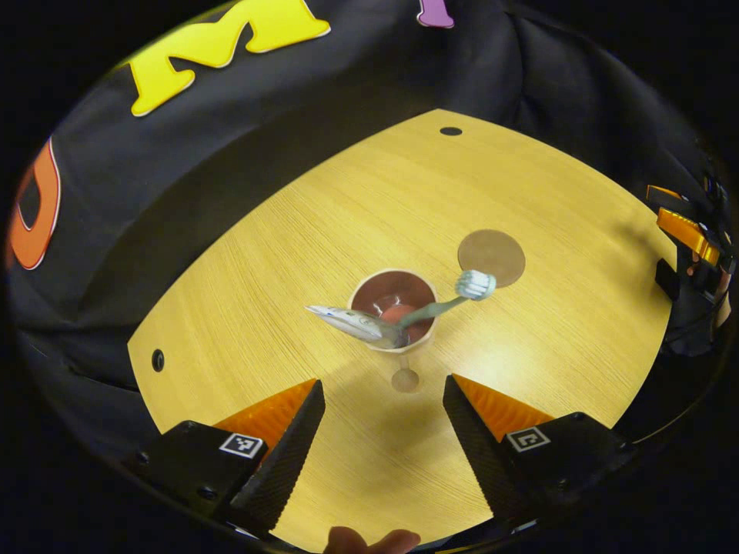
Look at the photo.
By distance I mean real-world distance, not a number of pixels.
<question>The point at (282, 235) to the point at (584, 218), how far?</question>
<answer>50.0 centimetres</answer>
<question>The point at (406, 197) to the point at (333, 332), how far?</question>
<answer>24.7 centimetres</answer>
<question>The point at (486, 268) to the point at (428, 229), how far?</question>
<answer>9.8 centimetres</answer>
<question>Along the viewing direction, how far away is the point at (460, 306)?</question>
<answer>26.0 centimetres</answer>
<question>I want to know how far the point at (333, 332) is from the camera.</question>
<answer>27.3 centimetres</answer>
